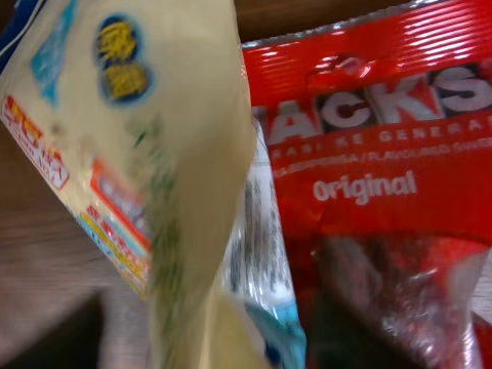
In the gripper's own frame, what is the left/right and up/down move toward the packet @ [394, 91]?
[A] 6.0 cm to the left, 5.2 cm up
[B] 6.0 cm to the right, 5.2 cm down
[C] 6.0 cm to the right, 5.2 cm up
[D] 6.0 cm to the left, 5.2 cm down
C
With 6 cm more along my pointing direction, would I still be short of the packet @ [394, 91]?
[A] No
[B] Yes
A
